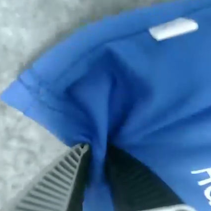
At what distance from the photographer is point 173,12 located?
0.378ft

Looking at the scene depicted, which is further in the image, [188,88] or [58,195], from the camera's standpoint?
[188,88]

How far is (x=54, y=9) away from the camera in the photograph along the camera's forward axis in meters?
0.123

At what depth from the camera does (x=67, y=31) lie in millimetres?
127

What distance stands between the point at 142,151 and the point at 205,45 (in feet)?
0.223

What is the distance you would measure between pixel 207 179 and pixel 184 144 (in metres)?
0.030

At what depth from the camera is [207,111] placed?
0.129 metres

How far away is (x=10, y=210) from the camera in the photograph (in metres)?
0.080

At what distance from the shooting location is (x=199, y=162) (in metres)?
0.136

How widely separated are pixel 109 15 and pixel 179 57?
0.143 ft

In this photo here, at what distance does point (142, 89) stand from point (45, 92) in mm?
53

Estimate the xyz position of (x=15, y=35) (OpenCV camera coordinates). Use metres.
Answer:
(-0.050, -0.039, 0.127)

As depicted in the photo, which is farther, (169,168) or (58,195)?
(169,168)

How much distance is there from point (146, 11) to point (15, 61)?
7.8cm

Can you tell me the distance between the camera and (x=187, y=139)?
132 mm

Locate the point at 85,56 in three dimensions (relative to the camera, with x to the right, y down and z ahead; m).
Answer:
(-0.010, -0.026, 0.119)

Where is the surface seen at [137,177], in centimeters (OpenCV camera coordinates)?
(1.4, 3.2, 9.9)

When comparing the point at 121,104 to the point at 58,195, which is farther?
the point at 121,104

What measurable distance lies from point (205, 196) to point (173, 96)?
71 mm

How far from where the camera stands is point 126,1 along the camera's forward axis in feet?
0.401

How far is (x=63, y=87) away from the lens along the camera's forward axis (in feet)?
0.403
